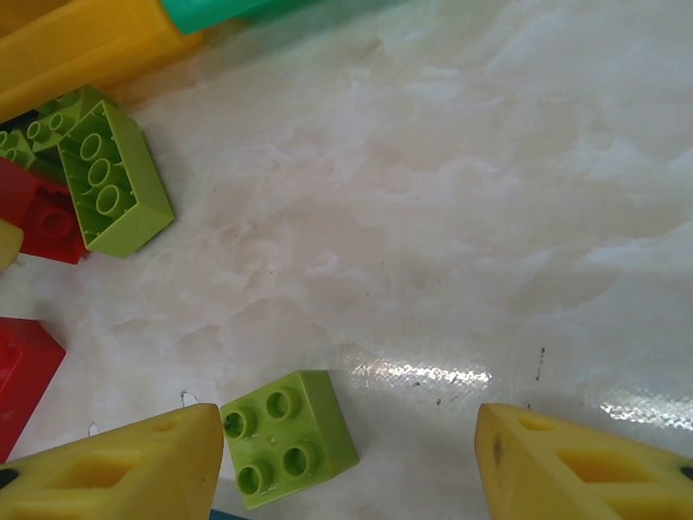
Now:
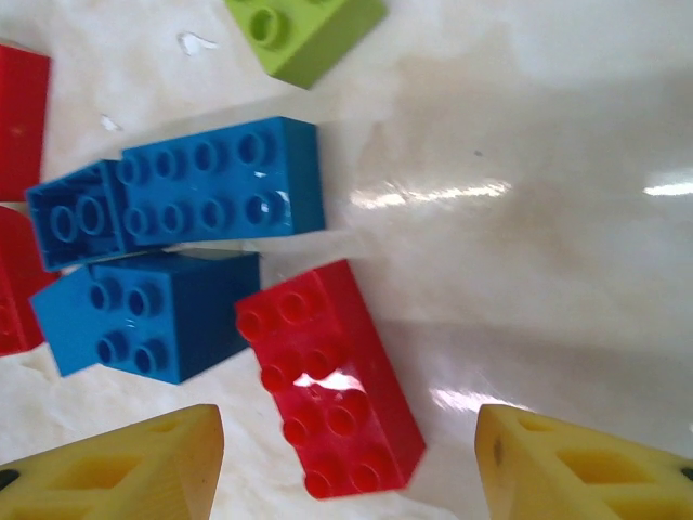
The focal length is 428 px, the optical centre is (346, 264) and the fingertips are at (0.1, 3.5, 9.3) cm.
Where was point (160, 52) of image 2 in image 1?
[162, 397]
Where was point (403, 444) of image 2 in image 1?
out of view
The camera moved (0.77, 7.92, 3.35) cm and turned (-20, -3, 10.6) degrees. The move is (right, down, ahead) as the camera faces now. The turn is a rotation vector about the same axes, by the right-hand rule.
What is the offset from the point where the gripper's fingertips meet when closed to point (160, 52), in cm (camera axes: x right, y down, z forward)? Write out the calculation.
Same point in image 1: (162, 397)
Lens distortion: small
With the camera's turn undone = (162, 397) rotated by (20, 3, -10.6) degrees = (209, 270)
Shift in y = 270 - 52 = 218 px
Pixels from centre = 270 - 264 = 6 px
Depth = (focal length * move down - pixels from centre * move ahead) / shift = (428 * 7.92 - 6 * 3.35) / 218 = (3389.76 - 20.1) / 218 = 3369.66 / 218 = 15.5 cm
Right of the camera = (x - centre x) * depth / focal length = (160 - 346) * 15.5 / 428 = -6.7 cm
Down from the camera = (y - centre y) * depth / focal length = (52 - 264) * 15.5 / 428 = -7.7 cm
From the fingertips = (right, down, depth) - fingertips = (-6.7, -7.7, 15.5) - (0.1, 3.5, 9.3) = (-6.8, -11.2, 6.2) cm
Would the fingertips close on that exact spot? no
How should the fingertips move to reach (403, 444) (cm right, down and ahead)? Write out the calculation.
Same point in image 1: out of view, so can't triangulate
Depth by eye ~ 11.9 cm
Right of the camera = (x - centre x) * depth / focal length = (403 - 346) * 11.9 / 428 = 1.6 cm
Down from the camera = (y - centre y) * depth / focal length = (444 - 264) * 11.9 / 428 = 5.0 cm
From the fingertips = (right, down, depth) - fingertips = (1.6, 5.0, 11.9) - (0.1, 3.5, 9.3) = (1.5, 1.5, 2.6) cm
Would the fingertips close on that exact spot? no
